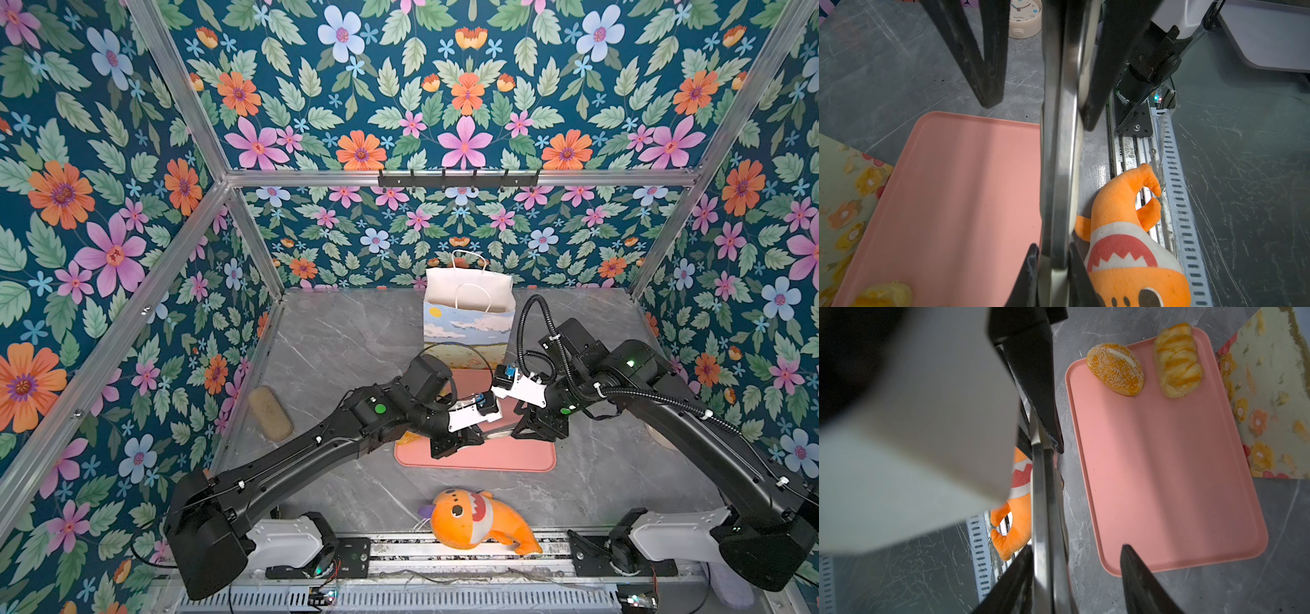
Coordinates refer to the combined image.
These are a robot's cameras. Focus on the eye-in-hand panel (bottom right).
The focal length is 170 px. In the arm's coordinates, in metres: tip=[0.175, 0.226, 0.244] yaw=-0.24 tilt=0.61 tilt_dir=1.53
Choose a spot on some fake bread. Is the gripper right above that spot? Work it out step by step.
Fake bread: at (1114, 369)
Where the gripper would land: (1073, 553)
Gap right in the image ~ 0.045 m
Gap up in the image ~ 0.204 m
Image right, in the arm's axes = (cos(yaw), sin(yaw)) = (cos(-0.24), sin(-0.24)) = (0.971, -0.238)
Image up, in the arm's axes = (-sin(yaw), cos(yaw)) = (0.238, 0.971)
Move = gap right * image right + gap up * image up = 0.045 * (0.971, -0.238) + 0.204 * (0.238, 0.971) = (0.092, 0.187) m
New position = tip + move = (0.175, 0.226) + (0.092, 0.187) = (0.267, 0.413) m
Length of the move = sqrt(0.092**2 + 0.187**2) = 0.208 m
Lined up (within 0.02 m)? 0.208 >= 0.02, so no
